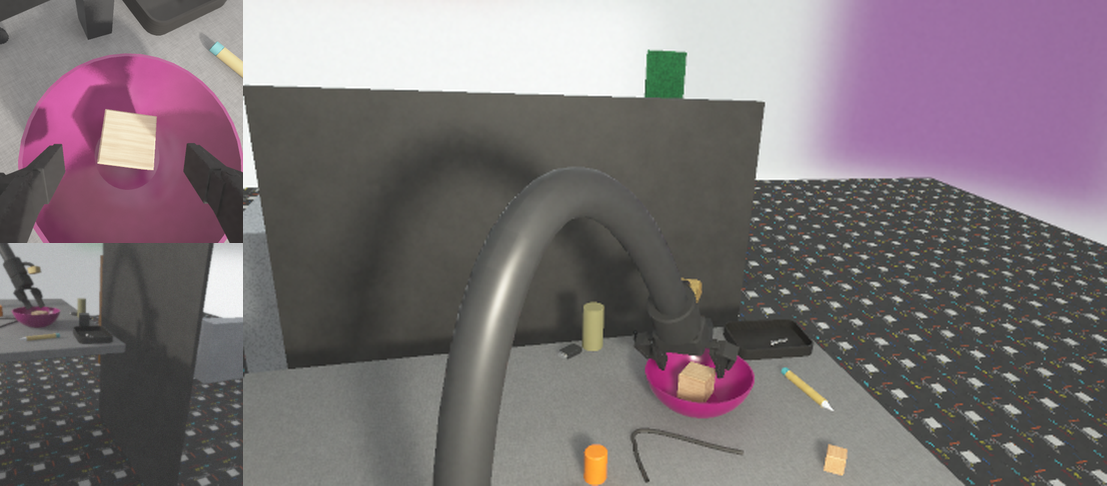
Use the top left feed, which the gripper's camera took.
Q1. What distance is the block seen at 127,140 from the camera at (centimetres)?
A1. ~13.9 cm

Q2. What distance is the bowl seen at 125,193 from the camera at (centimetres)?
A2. ~17.3 cm

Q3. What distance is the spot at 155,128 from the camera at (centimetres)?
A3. ~14.5 cm

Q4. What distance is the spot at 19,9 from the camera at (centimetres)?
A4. ~47.2 cm

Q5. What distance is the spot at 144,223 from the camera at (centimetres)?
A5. ~15.4 cm

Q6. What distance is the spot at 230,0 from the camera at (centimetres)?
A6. ~27.2 cm

